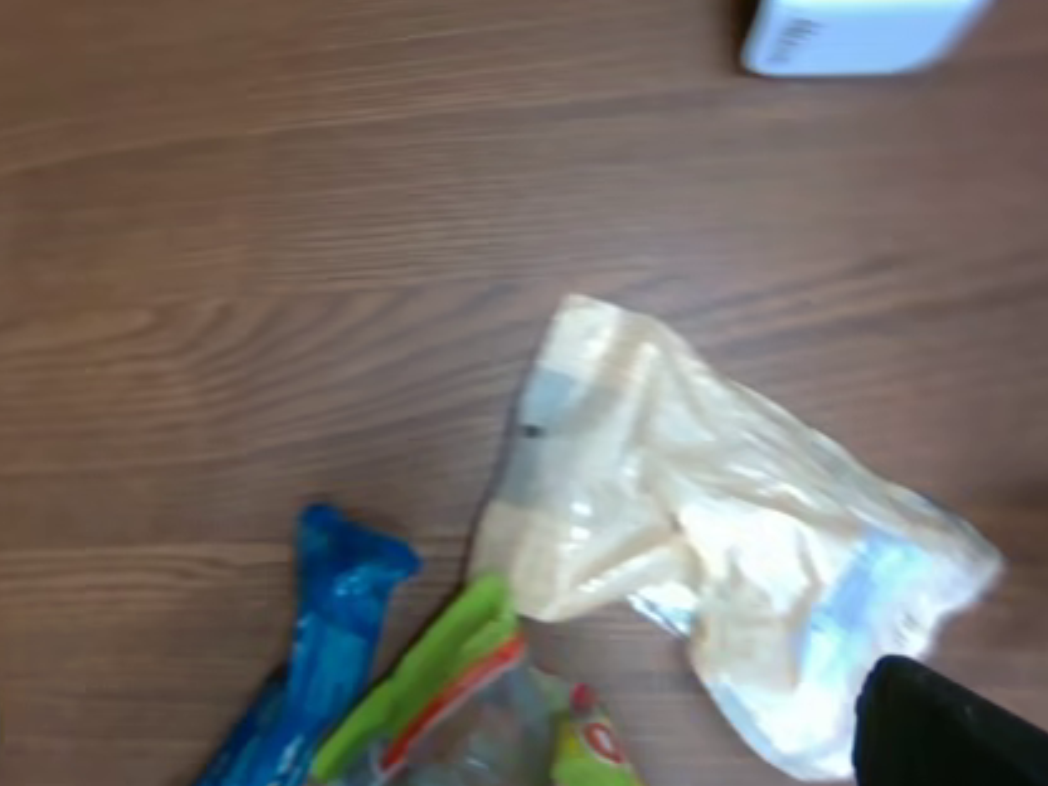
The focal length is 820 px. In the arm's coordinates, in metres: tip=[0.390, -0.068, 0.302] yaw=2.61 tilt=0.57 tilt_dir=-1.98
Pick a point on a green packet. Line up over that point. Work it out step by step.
Green packet: at (472, 754)
Where the gripper would land: (458, 551)
Error right in the image ≈ 0.006 m
Error up in the image ≈ -0.080 m
Image right, in the arm's axes = (cos(yaw), sin(yaw)) = (cos(2.61), sin(2.61)) = (-0.862, 0.507)
Image up, in the arm's axes = (-sin(yaw), cos(yaw)) = (-0.507, -0.862)
Move = error right × image right + error up × image up = 0.006 × (-0.862, 0.507) + (-0.080) × (-0.507, -0.862) = (0.035, 0.072) m
Target = tip + move = (0.390, -0.068) + (0.035, 0.072) = (0.425, 0.004) m
Distance to move = √(0.035² + 0.072²) = 0.080 m
Lined up before moving (within 0.02 m)? 0.080 ≥ 0.02, so no
